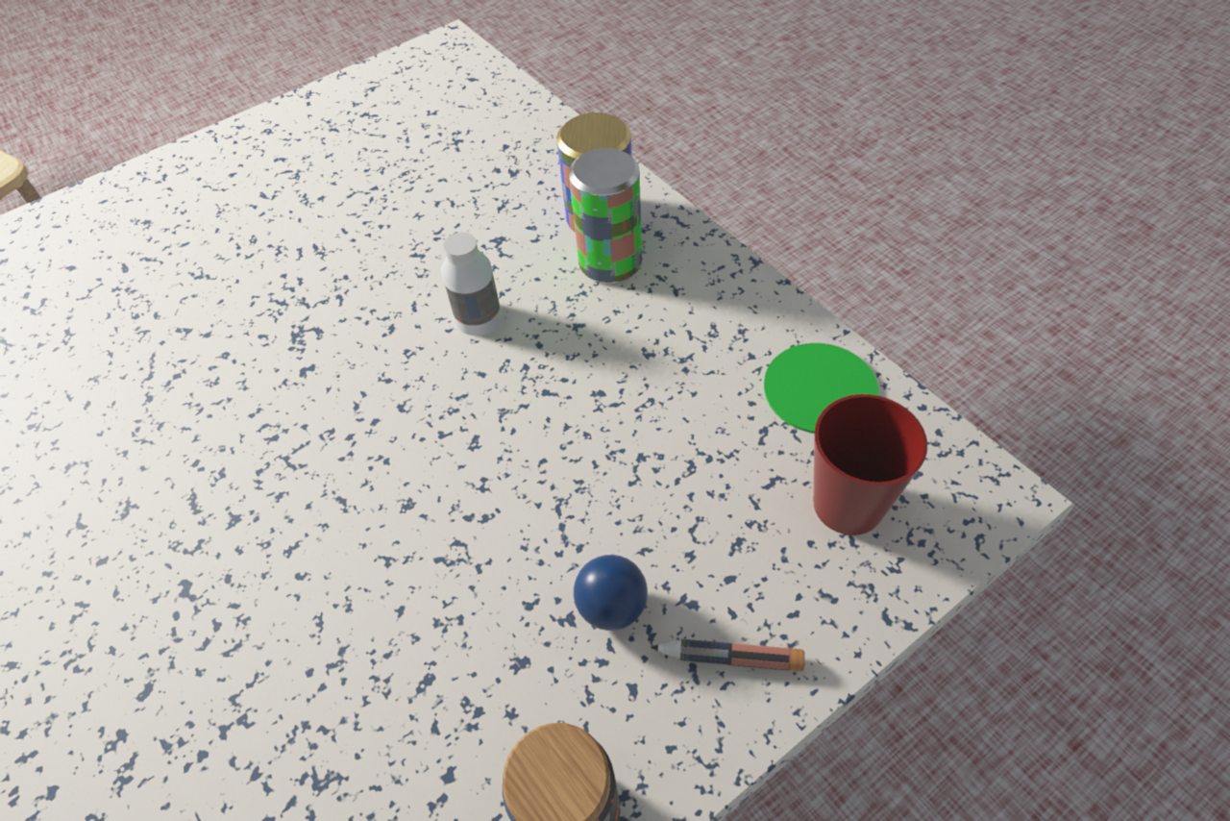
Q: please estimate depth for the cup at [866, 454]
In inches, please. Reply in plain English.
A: In camera coordinates, the cup at [866, 454] has a depth of 28.5 inches.
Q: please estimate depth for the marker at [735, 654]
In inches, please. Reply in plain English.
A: In camera coordinates, the marker at [735, 654] has a depth of 25.5 inches.
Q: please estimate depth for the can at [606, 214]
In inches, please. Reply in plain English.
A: In camera coordinates, the can at [606, 214] has a depth of 32.3 inches.
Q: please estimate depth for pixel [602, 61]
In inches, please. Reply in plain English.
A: In camera coordinates, pixel [602, 61] has a depth of 102.8 inches.
